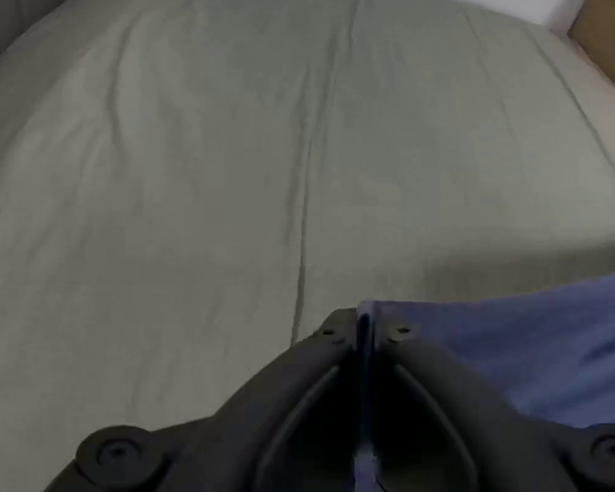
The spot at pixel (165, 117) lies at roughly 359 millimetres from the camera.
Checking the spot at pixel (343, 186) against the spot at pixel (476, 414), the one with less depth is the spot at pixel (476, 414).
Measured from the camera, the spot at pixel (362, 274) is 291 millimetres away.
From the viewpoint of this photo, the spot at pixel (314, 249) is 298 millimetres away.
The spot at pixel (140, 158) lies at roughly 325 millimetres from the camera.
